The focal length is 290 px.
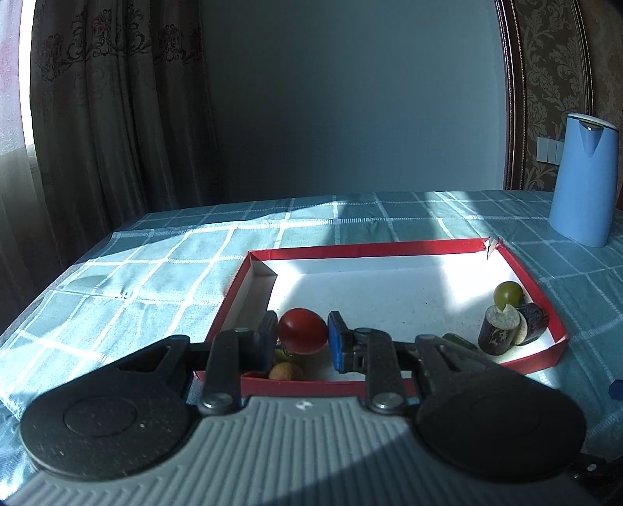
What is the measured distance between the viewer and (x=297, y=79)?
1029 mm

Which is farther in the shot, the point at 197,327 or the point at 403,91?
the point at 403,91

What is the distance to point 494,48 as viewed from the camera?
0.70m

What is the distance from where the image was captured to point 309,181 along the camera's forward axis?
3.980 feet

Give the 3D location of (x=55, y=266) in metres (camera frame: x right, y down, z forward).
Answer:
(-0.694, 0.050, 0.583)

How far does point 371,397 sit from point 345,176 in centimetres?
115.2

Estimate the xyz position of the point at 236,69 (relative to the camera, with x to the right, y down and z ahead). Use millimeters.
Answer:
(-297, -778, 1071)

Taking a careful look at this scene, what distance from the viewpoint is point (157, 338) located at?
270mm

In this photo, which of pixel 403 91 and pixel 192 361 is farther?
pixel 403 91

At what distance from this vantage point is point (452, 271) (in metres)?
0.33

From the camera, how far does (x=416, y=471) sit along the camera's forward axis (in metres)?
0.04

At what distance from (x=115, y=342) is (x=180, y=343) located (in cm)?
25.2

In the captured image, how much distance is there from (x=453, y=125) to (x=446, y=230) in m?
0.73

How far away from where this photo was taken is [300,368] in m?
0.21

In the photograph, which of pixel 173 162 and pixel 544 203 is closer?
pixel 544 203

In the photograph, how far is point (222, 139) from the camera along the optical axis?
1.24 meters

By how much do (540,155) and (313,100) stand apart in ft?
2.96

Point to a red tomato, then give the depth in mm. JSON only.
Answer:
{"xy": [303, 331], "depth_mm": 143}
